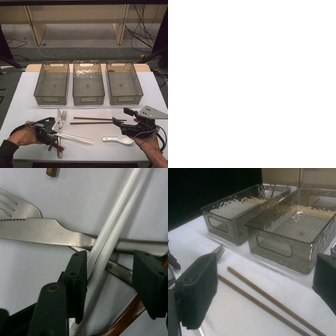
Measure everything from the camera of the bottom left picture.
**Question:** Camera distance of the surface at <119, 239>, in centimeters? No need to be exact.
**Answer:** Estimated at 12 cm.

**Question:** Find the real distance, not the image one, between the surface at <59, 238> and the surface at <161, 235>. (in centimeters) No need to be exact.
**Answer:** Roughly 8 cm.

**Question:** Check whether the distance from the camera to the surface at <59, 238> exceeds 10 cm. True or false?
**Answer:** True

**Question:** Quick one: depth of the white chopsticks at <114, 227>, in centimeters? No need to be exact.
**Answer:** It's roughly 12 cm from the lens.

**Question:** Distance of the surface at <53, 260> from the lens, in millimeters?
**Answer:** Close to 134 mm.

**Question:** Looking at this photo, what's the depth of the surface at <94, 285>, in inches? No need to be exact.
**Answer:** Roughly 5 in.

